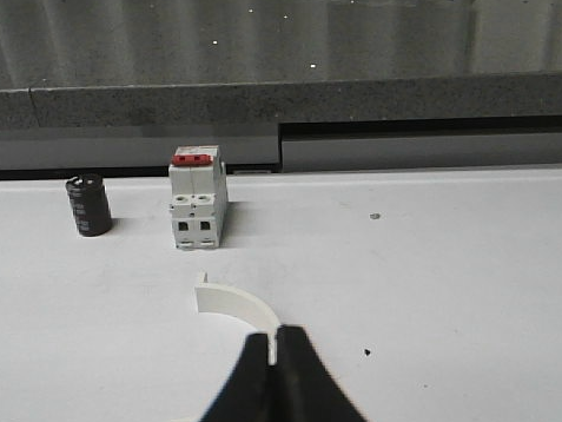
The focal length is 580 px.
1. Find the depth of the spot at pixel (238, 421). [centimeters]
8.0 cm
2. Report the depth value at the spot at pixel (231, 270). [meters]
0.444 m
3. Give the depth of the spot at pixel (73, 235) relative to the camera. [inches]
19.7 in
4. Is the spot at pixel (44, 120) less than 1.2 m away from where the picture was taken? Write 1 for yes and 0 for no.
1
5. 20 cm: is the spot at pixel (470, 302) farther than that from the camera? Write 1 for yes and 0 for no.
1
